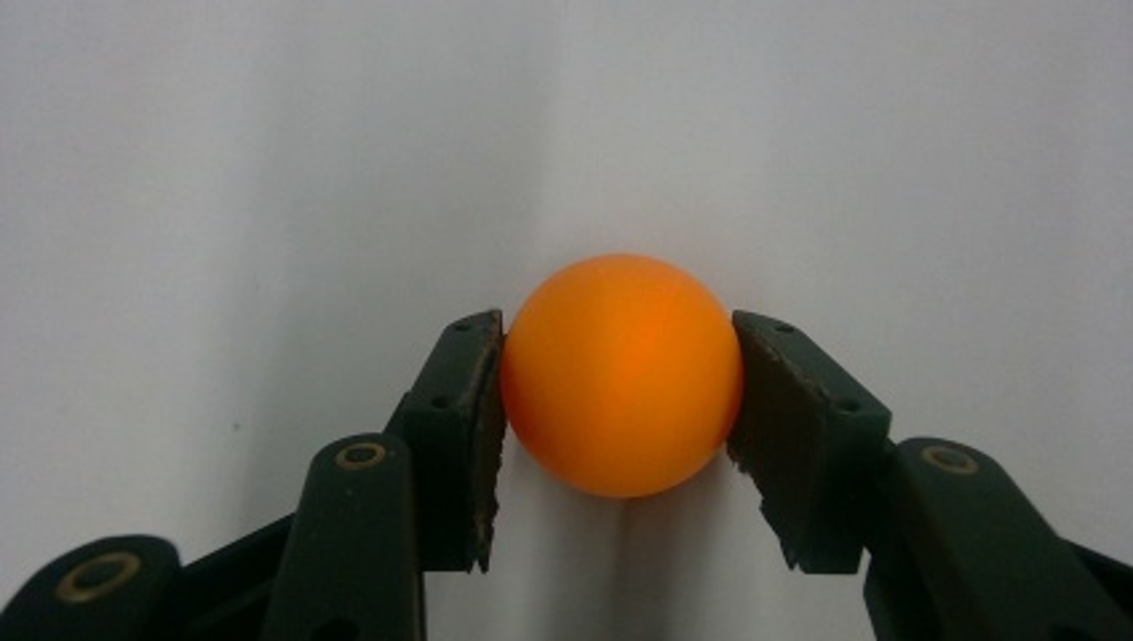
**I'm curious how wide the small orange ball is. No need to be exact.**
About 33 millimeters.

